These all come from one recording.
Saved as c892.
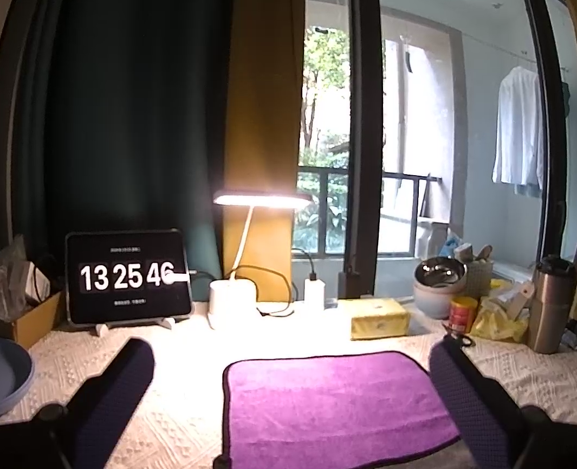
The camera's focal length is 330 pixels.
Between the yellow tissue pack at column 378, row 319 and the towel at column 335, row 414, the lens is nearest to the towel.
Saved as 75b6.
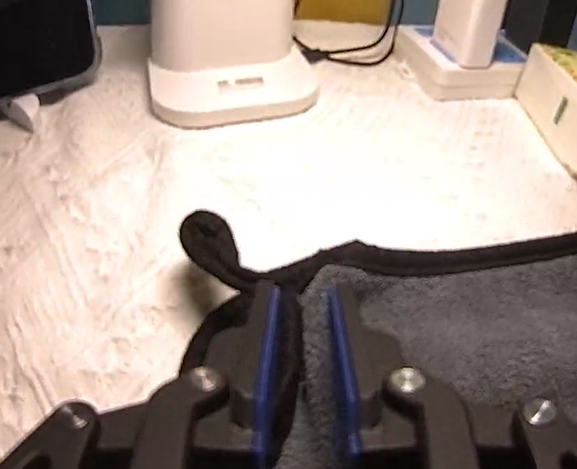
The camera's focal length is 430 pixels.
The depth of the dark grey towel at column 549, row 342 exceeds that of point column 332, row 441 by 2.3 centimetres.
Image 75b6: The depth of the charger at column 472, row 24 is 23.1 centimetres.
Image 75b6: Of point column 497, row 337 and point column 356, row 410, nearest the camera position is point column 356, row 410.
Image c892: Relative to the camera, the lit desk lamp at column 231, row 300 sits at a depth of 63.3 centimetres.
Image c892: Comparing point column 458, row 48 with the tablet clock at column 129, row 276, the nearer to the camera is the tablet clock at column 129, row 276.
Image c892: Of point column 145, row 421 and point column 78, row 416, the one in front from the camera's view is point column 78, row 416.
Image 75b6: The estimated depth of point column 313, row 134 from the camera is 23.1 centimetres.
